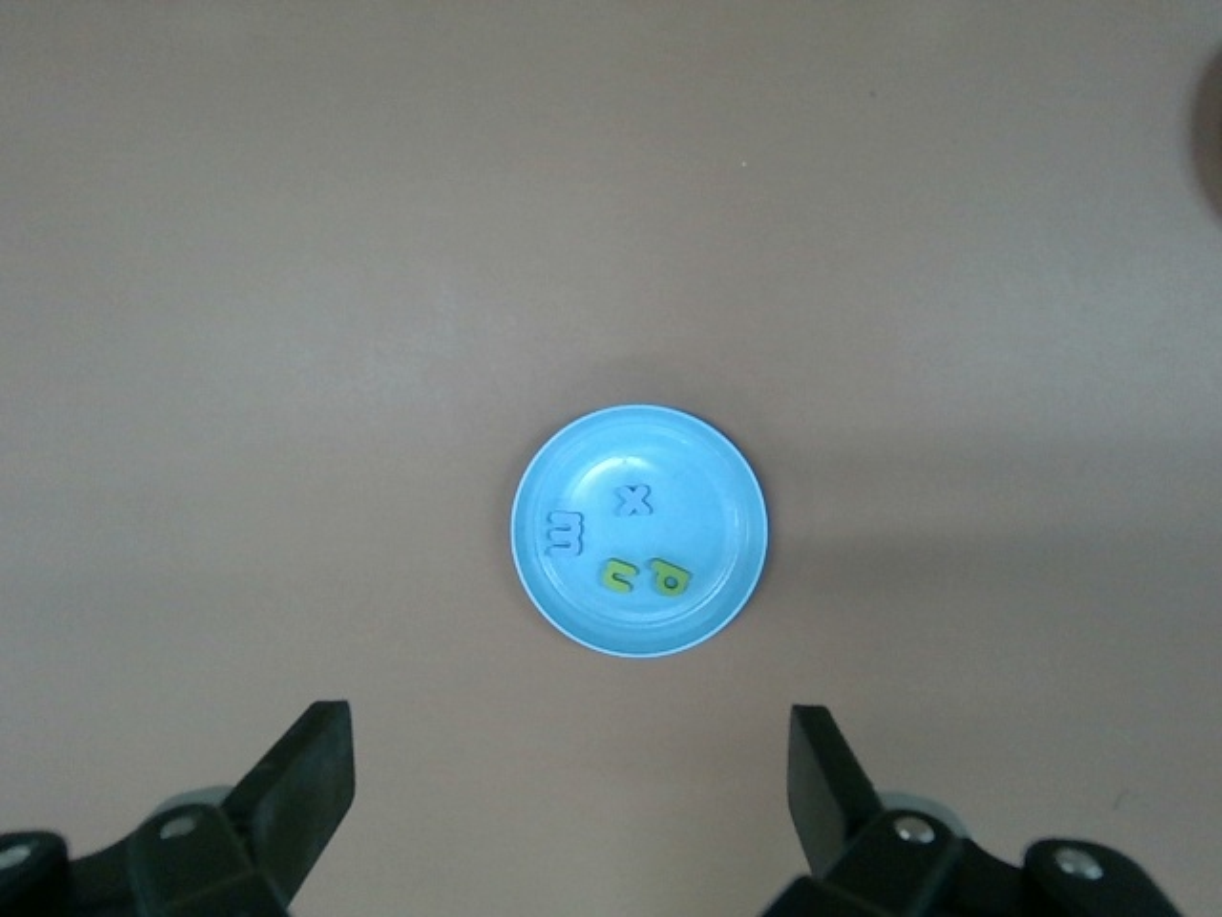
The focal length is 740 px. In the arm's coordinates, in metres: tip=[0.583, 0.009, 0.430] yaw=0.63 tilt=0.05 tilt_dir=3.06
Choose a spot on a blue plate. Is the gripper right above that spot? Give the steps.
Blue plate: at (638, 530)
Where the gripper would land: (626, 514)
Gap right in the image ≈ 0.010 m
Gap up in the image ≈ -0.012 m
Image right, in the arm's axes = (cos(yaw), sin(yaw)) = (cos(0.63), sin(0.63)) = (0.808, 0.589)
Image up, in the arm's axes = (-sin(yaw), cos(yaw)) = (-0.589, 0.808)
Move = gap right · image right + gap up · image up = 0.010 · (0.808, 0.589) + (-0.012) · (-0.589, 0.808) = (0.015, -0.004) m
Goal = tip + move = (0.583, 0.009) + (0.015, -0.004) = (0.598, 0.005) m
Distance to move = √(0.015² + (-0.004)²) = 0.016 m
Lined up (within 0.02 m)? 0.016 < 0.02, so yes
